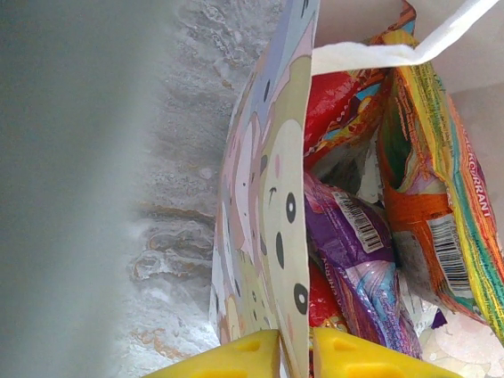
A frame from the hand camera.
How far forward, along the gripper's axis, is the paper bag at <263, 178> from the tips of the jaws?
2.6 centimeters
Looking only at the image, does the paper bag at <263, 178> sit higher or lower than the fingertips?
higher
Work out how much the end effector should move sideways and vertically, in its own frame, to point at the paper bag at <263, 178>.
left by 0.9 centimeters, up by 3.8 centimeters
